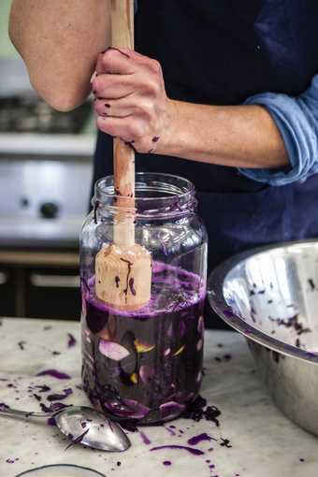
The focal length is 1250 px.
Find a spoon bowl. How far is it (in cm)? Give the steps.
Location: (92, 428)
Edge pixels: (56, 413), (129, 445)
Size in the image = √((129 − 56)² + (445 − 413)²) = 80 px
Real size ≈ 7.6 cm
Distance from the camera = focal length × real size ÷ size in the image = 1250 × 7.6 ÷ 80 = 118.8 cm
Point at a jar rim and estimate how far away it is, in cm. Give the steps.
Location: (151, 177)
Edge pixels: (94, 187), (195, 187)
Size in the image = 195 − 94 = 101 px
Real size ≈ 10.1 cm
Distance from the camera = focal length × real size ÷ size in the image = 1250 × 10.1 ÷ 101 = 125.0 cm
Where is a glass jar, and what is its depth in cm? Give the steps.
Location: (159, 328)
Edge pixels: (138, 422), (155, 175)
Size in the image = √((155 − 138)² + (422 − 175)²) = 248 px
Real size ≈ 24.3 cm
Distance from the camera = focal length × real size ÷ size in the image = 1250 × 24.3 ÷ 248 = 122.5 cm
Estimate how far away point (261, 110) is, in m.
1.35
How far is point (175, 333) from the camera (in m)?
1.21
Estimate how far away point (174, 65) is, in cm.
142.4
